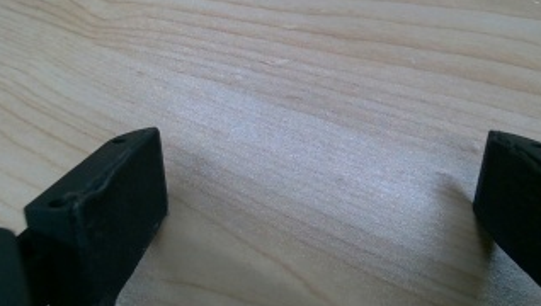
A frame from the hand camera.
What is the distance between the point at (x=444, y=272) and the point at (x=74, y=119), measured point to point in mm?
Answer:
115 millimetres.
How distant is the point at (x=118, y=114) from the point at (x=286, y=155) in mm?
Answer:
54 millimetres.
Can you tell how far the point at (x=286, y=155) is from the camera in mm?
Answer:
108 millimetres.
